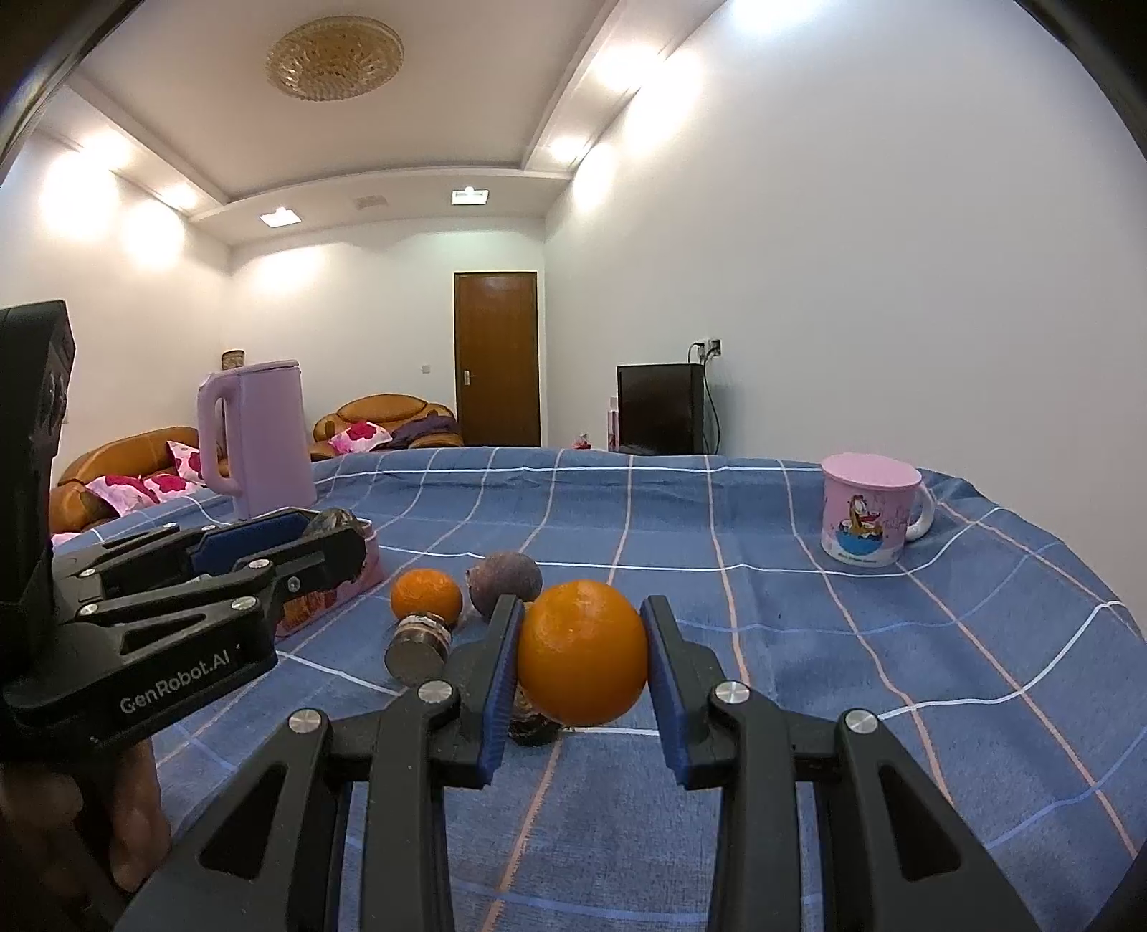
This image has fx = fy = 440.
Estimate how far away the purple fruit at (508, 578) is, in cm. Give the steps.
Actual span ≈ 4.6 cm
Opposite edges: (470, 596), (537, 566)
Apparent span = sqrt((537 - 470)^2 + (596 - 566)^2) = 73 px
Depth = focal length * actual span / apparent span = 440 * 4.6 / 73 = 27.7 cm
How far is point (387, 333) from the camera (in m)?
3.97
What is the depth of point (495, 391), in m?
4.48
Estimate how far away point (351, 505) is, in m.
0.53
